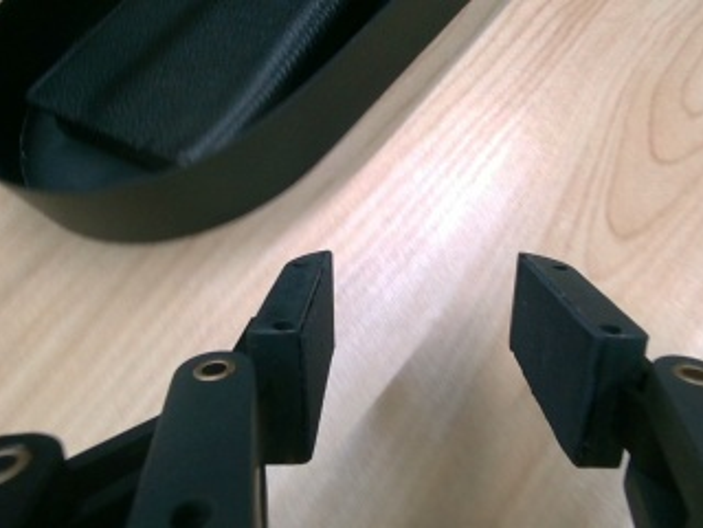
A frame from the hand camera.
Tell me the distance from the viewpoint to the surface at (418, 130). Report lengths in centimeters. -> 16.4 cm
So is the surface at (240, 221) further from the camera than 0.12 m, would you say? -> Yes
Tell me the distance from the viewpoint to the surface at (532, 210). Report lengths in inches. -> 5.5 in
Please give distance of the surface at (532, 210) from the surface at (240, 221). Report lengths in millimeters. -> 94 mm
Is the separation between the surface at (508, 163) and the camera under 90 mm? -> No
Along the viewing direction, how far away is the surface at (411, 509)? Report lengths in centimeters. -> 11.2 cm
